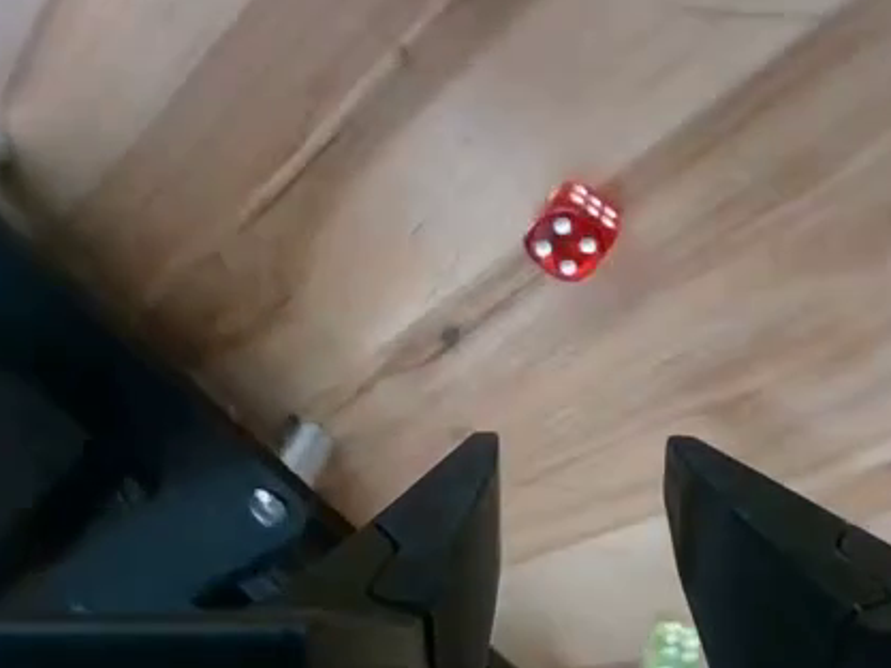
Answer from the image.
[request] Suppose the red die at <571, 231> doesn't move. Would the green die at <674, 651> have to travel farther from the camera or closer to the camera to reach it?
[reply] Closer
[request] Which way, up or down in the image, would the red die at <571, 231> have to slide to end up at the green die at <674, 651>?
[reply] Down
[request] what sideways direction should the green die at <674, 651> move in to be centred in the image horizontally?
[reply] Left
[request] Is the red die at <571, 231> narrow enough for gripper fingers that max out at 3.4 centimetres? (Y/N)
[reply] Y
